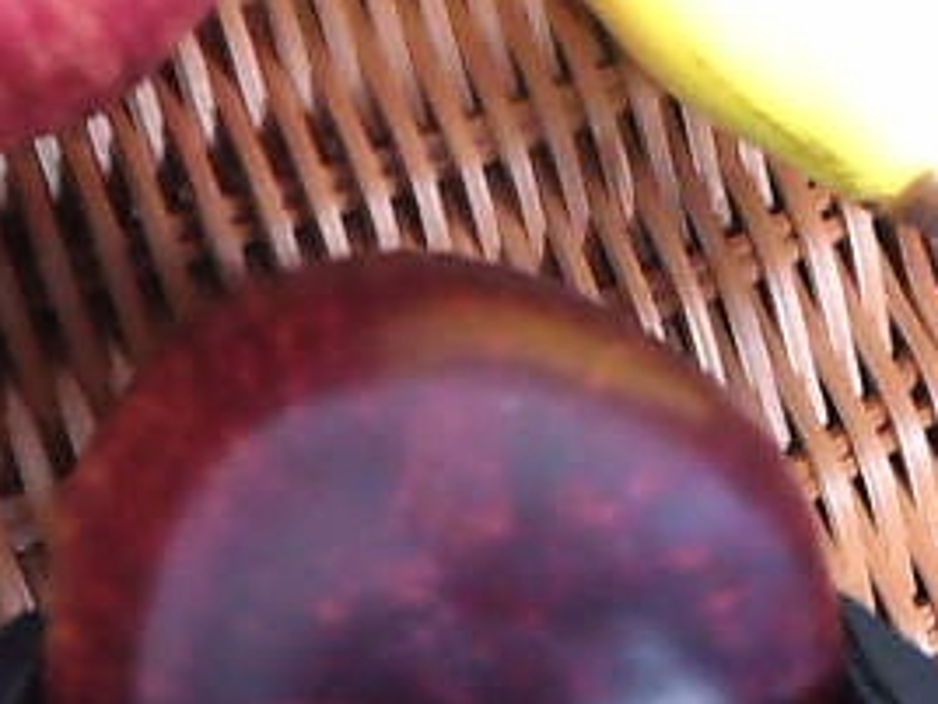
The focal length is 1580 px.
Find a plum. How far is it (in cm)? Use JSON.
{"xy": [442, 653], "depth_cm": 10.4}
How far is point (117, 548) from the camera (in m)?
0.11
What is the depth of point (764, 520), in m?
0.12
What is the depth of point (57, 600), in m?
0.11
